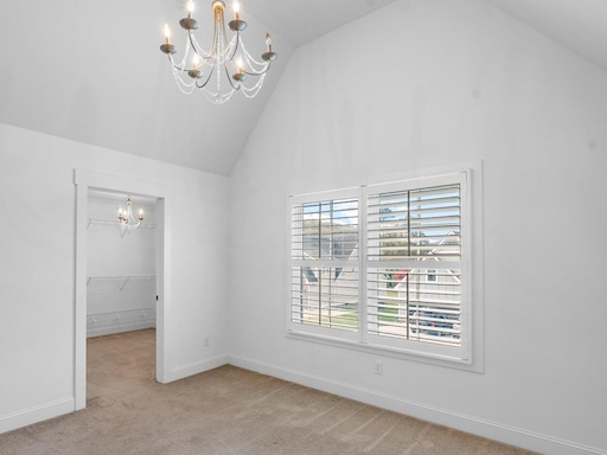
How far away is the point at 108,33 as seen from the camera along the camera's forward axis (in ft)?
10.1

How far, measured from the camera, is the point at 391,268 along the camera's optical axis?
11.7ft

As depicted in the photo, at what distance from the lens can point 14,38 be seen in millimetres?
2717

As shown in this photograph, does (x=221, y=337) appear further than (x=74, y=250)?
Yes

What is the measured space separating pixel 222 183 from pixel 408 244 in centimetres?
265

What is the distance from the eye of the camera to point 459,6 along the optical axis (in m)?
3.40

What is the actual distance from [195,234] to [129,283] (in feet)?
12.7

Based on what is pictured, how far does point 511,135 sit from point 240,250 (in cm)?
324

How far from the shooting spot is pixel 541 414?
114 inches

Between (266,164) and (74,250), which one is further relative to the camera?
(266,164)

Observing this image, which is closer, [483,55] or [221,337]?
[483,55]

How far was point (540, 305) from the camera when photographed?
2939 millimetres

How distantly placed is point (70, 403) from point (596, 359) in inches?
169

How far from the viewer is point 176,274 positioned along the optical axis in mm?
4402

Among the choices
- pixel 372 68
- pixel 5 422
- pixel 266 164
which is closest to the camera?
pixel 5 422

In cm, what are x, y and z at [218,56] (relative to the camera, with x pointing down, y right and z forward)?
(-107, -54, 237)

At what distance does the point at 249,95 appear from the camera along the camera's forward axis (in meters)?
4.47

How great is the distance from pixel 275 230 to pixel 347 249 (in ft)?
3.36

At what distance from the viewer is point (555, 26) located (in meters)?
2.74

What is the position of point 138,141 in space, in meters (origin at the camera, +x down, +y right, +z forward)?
(-0.91, -1.77, 3.95)

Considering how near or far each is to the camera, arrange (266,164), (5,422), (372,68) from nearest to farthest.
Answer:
(5,422) → (372,68) → (266,164)

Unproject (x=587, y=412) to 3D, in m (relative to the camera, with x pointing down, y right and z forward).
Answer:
(1.29, 1.96, 2.74)

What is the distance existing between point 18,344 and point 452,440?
3.67 metres
